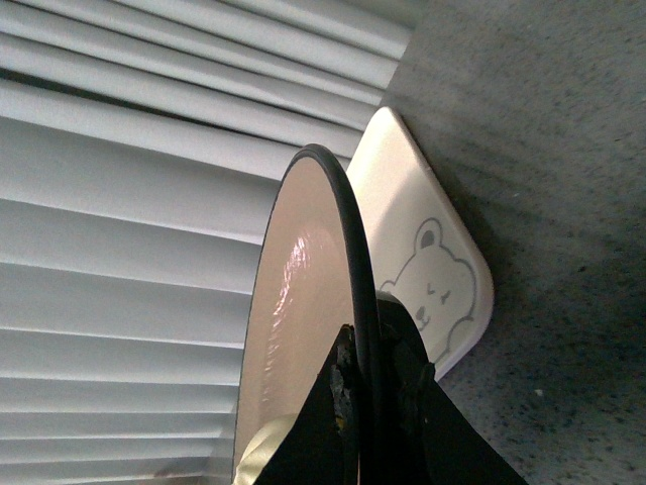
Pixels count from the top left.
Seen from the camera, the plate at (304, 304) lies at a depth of 0.22 m.
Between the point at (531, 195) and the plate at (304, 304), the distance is 0.13 m.
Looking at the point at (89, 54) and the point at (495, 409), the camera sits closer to the point at (495, 409).
